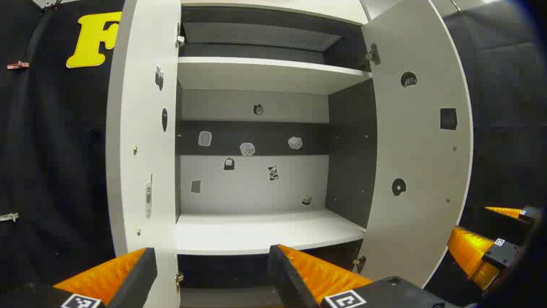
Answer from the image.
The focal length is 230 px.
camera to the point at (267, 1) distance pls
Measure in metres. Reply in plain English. That's 0.462 m.
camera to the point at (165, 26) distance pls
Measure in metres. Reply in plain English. That's 0.270 m.
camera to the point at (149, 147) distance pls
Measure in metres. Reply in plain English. That's 0.236 m.
